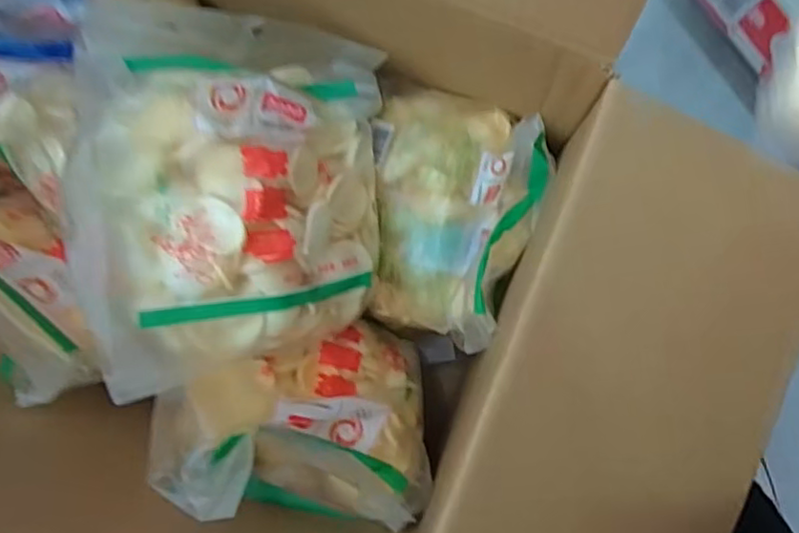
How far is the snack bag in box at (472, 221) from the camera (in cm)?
48.0
